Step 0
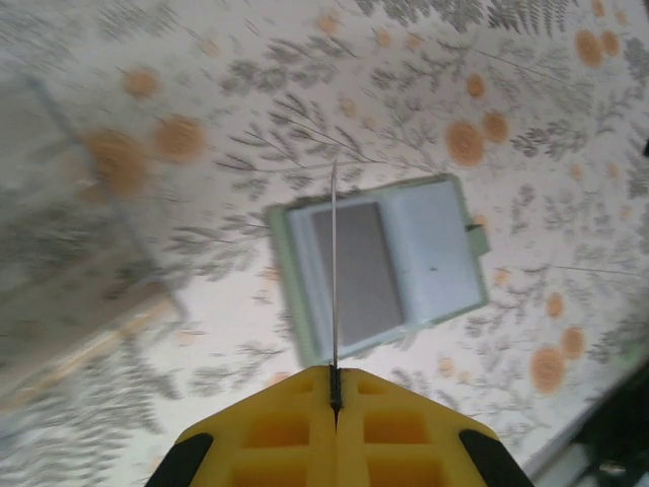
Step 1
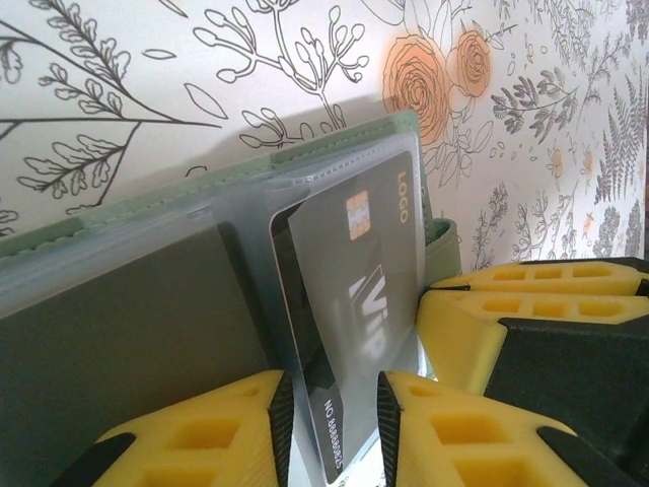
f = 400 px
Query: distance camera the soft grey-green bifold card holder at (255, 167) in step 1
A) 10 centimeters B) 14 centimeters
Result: A
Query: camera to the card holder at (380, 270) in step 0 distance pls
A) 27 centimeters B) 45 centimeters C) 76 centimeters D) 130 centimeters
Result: A
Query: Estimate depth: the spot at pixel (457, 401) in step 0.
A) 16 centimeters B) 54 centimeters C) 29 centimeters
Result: C
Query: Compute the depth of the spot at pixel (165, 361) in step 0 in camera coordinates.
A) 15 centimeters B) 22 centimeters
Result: B
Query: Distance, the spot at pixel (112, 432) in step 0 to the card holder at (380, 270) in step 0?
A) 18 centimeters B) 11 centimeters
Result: A
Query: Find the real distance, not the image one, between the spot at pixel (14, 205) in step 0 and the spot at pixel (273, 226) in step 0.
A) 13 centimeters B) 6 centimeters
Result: A
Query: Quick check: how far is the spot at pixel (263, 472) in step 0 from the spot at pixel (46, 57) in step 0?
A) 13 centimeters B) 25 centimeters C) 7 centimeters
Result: B
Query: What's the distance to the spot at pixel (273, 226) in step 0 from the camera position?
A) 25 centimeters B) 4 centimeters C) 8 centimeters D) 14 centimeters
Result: A
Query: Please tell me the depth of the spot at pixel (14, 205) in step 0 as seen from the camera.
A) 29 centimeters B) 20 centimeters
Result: B
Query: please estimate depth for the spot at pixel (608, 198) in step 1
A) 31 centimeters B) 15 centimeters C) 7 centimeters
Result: A
